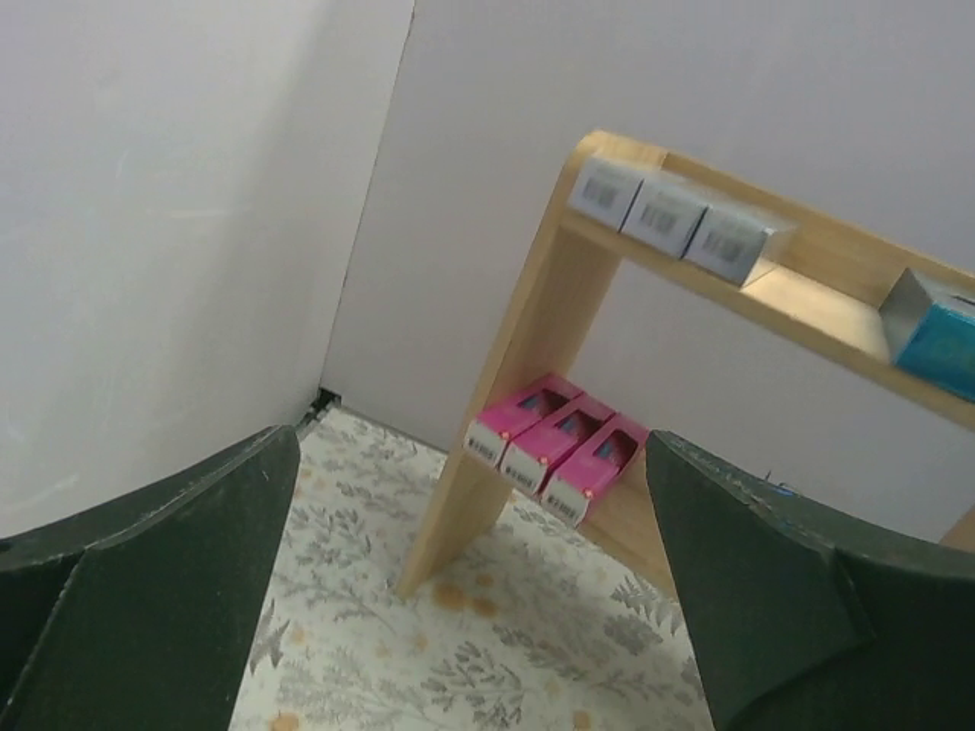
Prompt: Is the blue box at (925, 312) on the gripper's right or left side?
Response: right

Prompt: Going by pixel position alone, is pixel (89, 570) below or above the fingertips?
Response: below

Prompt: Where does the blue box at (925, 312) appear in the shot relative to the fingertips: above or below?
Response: above

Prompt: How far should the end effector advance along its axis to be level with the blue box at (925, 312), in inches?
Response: 6.1

